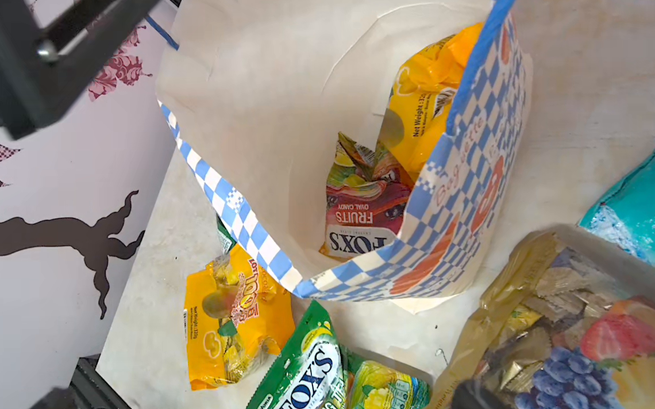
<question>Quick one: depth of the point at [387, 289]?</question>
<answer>0.231 m</answer>
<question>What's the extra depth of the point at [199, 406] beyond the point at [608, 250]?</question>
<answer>0.183 m</answer>
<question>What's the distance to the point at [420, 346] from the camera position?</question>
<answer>0.411 m</answer>
